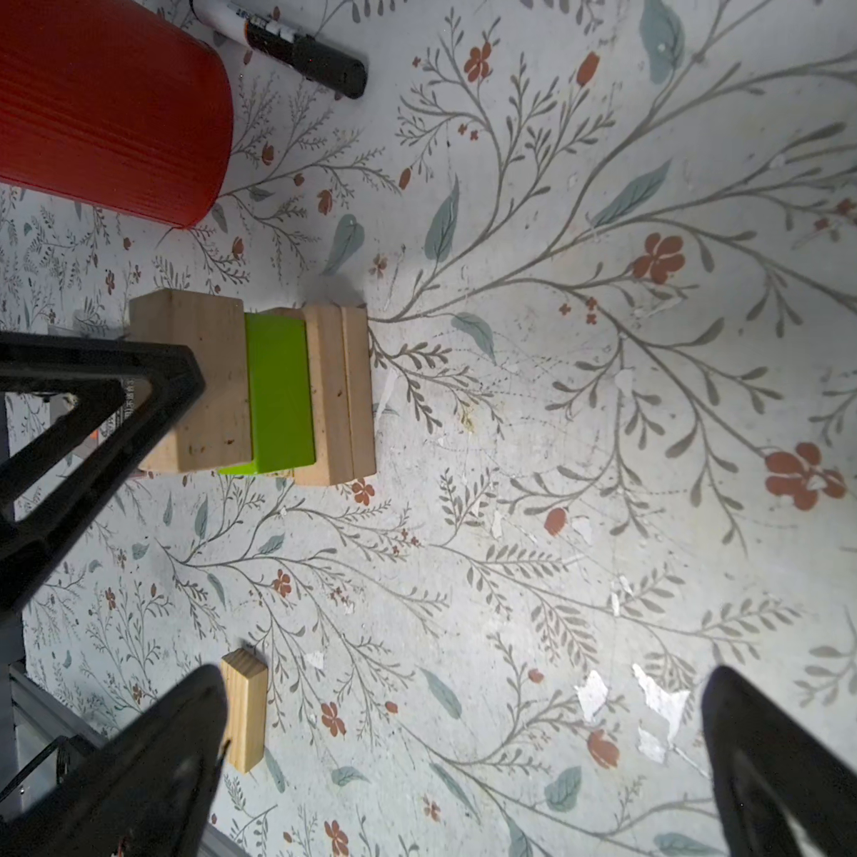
In photo terms, if a rope tied to the plain pale wood block at pixel 244,670 is pulled leftwards, does the plain pale wood block at pixel 244,670 move toward the centre or away from the centre?
away from the centre
Sweeping your eyes across from the right edge, would the plain pale wood block at pixel 244,670 be seen before or after the midpoint?
after
